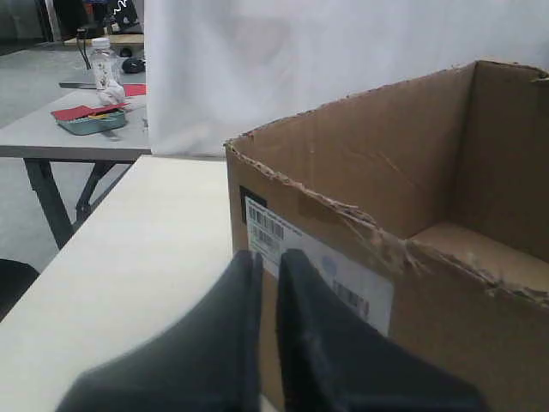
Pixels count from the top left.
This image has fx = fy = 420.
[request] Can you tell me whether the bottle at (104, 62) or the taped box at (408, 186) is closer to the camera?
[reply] That would be the taped box.
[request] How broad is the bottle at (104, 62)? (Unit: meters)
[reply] About 0.068m, judging by the image.
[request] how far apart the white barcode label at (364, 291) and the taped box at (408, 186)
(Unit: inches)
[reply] They're about 11.1in apart.
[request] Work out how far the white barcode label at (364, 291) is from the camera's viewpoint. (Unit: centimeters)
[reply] The white barcode label at (364, 291) sits about 17.9cm away.
